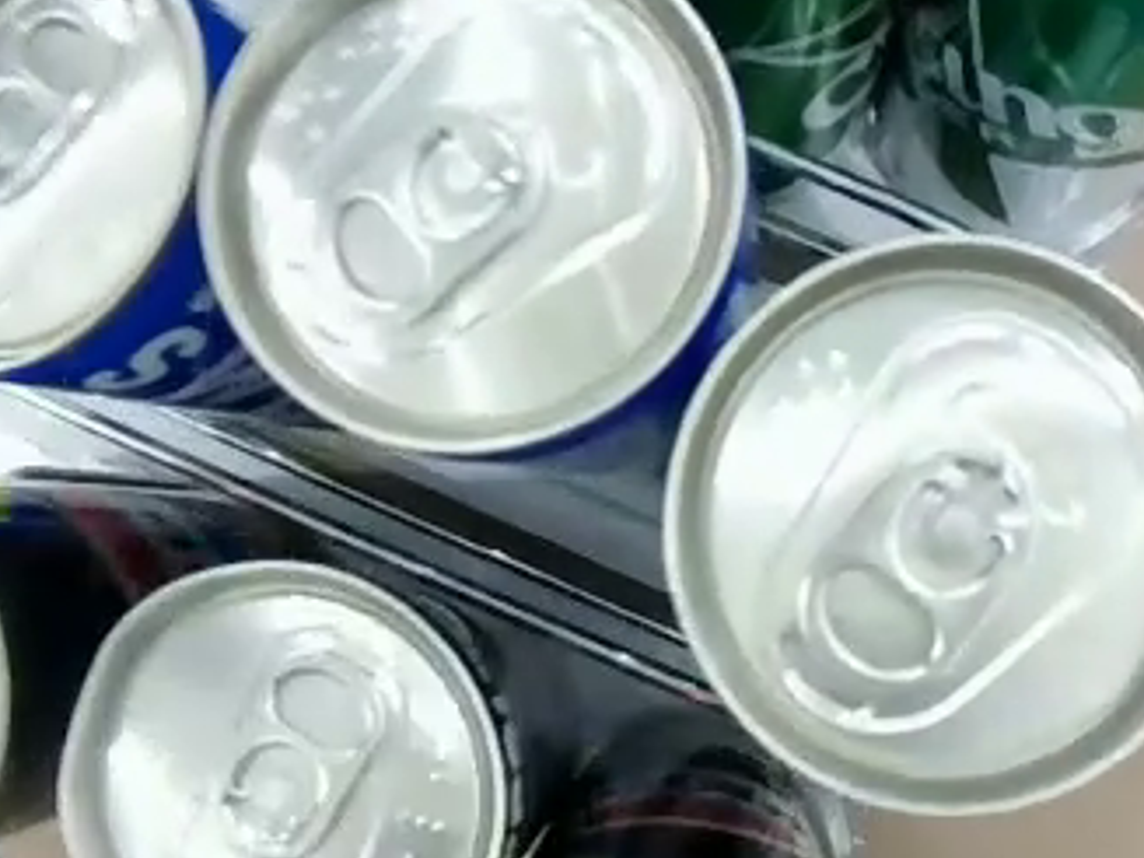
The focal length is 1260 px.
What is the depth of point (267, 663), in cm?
14.1
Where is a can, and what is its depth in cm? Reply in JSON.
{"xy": [977, 593], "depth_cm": 10.8}
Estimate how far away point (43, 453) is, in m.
0.268
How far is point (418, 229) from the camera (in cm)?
11.2
